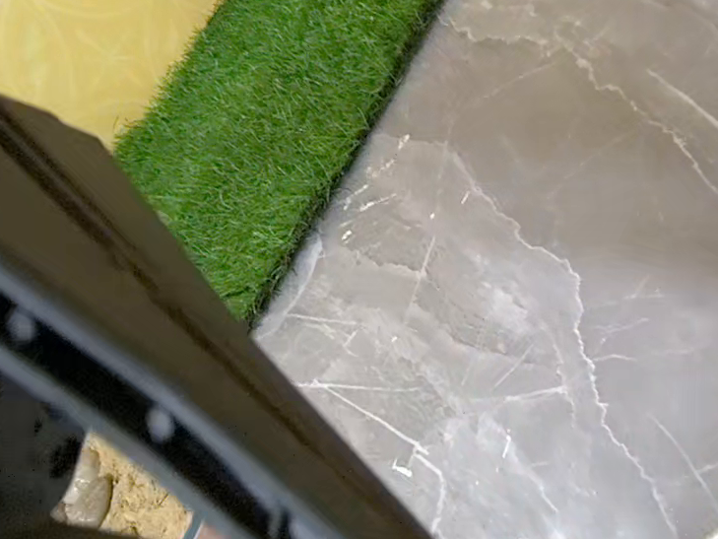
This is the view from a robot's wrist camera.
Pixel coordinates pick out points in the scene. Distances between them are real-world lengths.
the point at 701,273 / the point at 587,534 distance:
107 mm
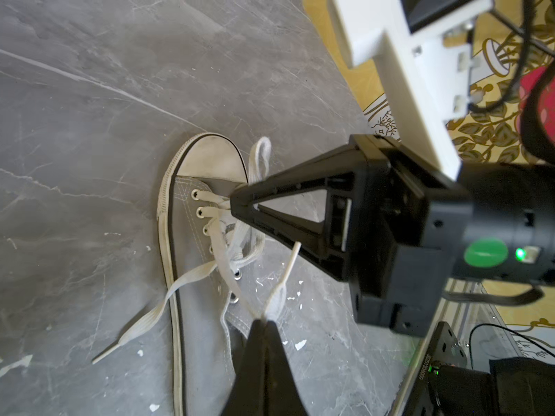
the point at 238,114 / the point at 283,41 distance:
221 mm
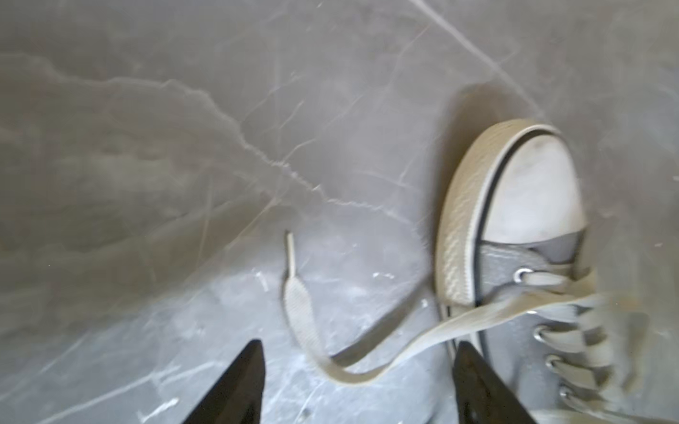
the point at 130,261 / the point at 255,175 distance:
55 mm
